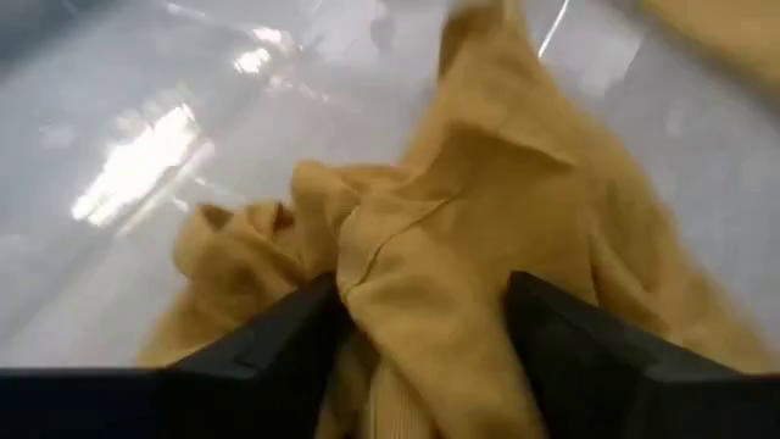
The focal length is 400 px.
To aim the arm at the yellow towel at (516, 193), jog it 0.9 in to the right and 1.0 in up.
